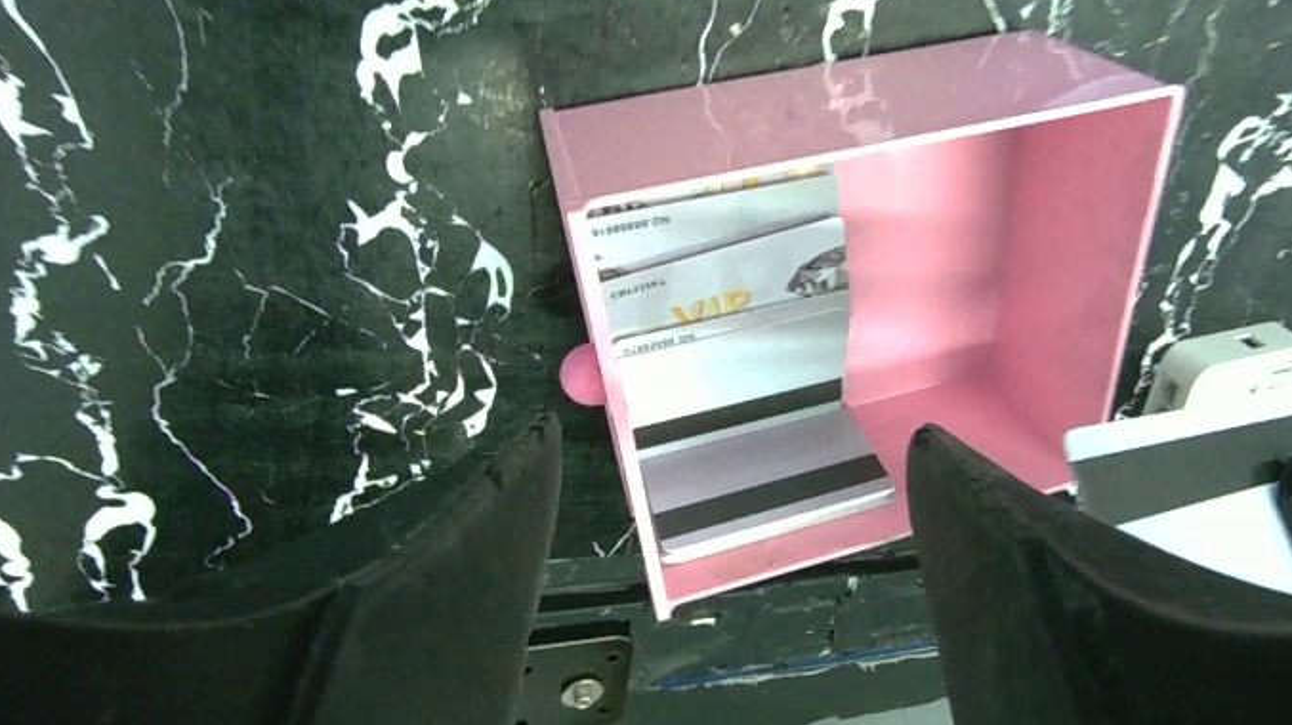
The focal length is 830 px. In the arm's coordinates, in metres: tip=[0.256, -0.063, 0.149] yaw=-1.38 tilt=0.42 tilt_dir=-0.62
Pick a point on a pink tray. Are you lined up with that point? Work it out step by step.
Pink tray: at (997, 205)
Spot straight below the gripper: (598, 158)
Offset right in the picture ≈ 0.144 m
Offset up in the picture ≈ -0.031 m
Picture right, in the arm's axes = (cos(yaw), sin(yaw)) = (cos(-1.38), sin(-1.38)) = (0.190, -0.982)
Picture up, in the arm's axes = (-sin(yaw), cos(yaw)) = (0.982, 0.190)
Move = offset right · picture right + offset up · picture up = 0.144 · (0.190, -0.982) + (-0.031) · (0.982, 0.190) = (-0.003, -0.147) m
New position = tip + move = (0.256, -0.063) + (-0.003, -0.147) = (0.253, -0.210) m
Distance to move = √((-0.003)² + (-0.147)²) = 0.147 m
Lined up (within 0.02 m)? 0.147 ≥ 0.02, so no
